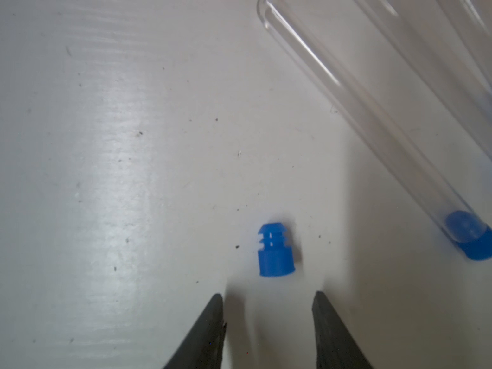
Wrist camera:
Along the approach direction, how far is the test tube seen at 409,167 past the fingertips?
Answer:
47 millimetres
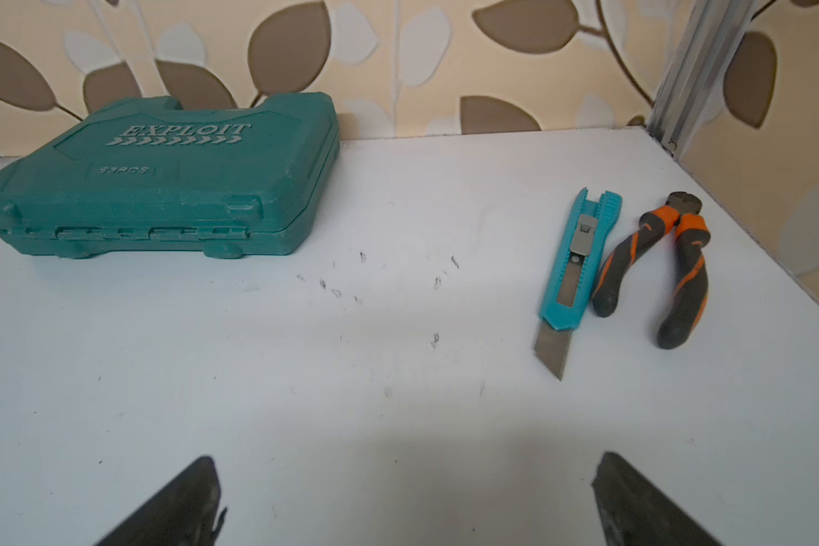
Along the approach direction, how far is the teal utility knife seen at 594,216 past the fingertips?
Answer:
220 millimetres
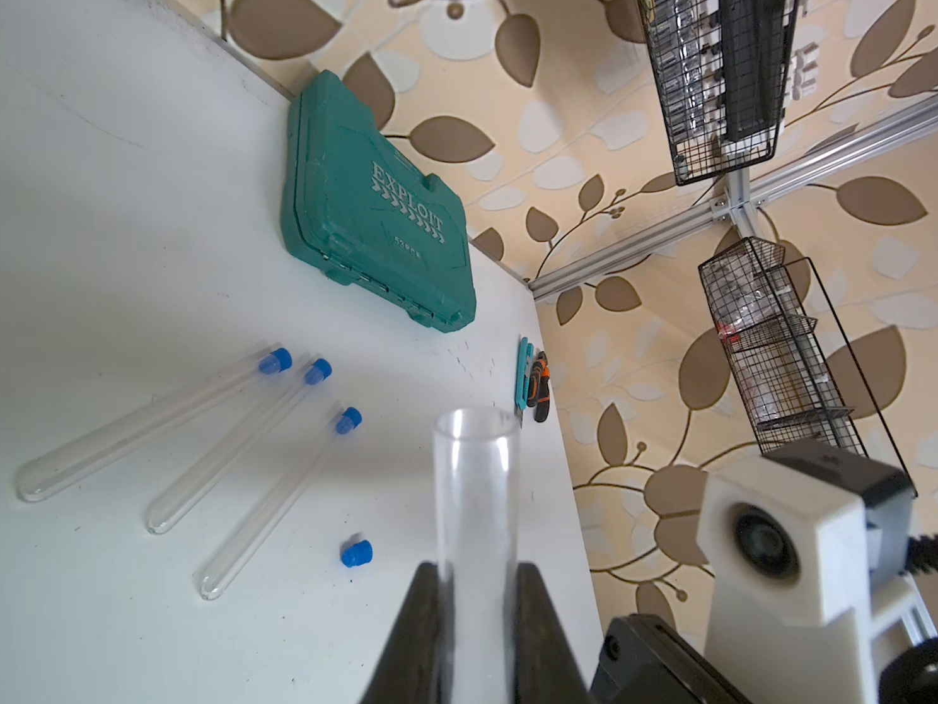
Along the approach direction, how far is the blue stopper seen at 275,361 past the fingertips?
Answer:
218 millimetres
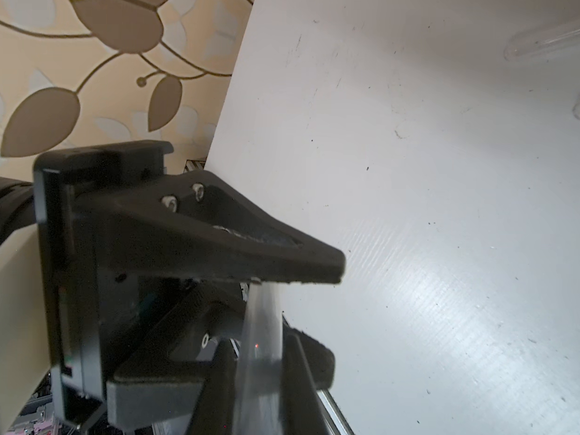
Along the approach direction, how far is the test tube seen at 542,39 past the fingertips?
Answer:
163 millimetres
